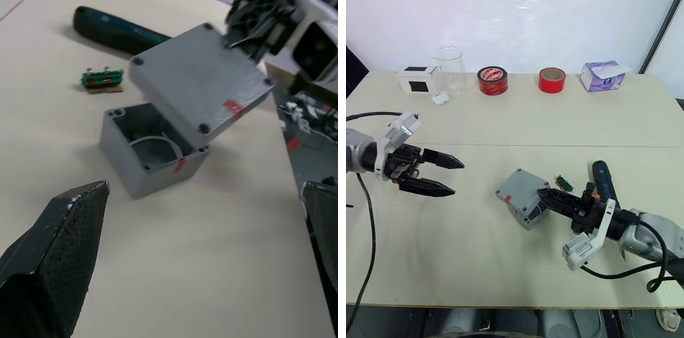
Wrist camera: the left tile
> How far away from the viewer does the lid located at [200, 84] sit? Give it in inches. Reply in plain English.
The camera is separated from the lid located at [200, 84] by 7.1 inches.
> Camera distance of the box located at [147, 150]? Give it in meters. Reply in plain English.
The box located at [147, 150] is at a depth of 0.271 meters.
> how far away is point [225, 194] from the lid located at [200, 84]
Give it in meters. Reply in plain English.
Measured in 3D, the distance from the lid located at [200, 84] to point [225, 194] is 0.132 meters.
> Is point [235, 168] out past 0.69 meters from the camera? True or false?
false
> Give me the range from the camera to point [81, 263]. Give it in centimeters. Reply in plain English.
From the lens, point [81, 263] is about 7.6 centimeters away.
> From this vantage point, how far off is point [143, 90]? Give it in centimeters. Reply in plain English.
The depth of point [143, 90] is 18.1 centimeters.
